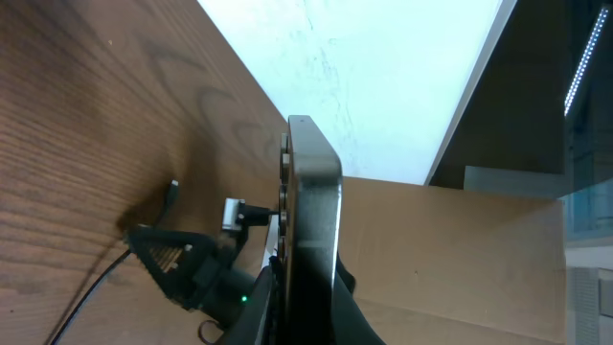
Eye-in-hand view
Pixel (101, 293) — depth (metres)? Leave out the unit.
0.310
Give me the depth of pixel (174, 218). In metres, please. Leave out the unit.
0.403
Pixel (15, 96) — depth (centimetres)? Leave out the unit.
22.3
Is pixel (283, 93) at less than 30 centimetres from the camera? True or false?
False
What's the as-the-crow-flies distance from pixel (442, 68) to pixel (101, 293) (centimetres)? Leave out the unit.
49.3
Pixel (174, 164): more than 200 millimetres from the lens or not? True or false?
True
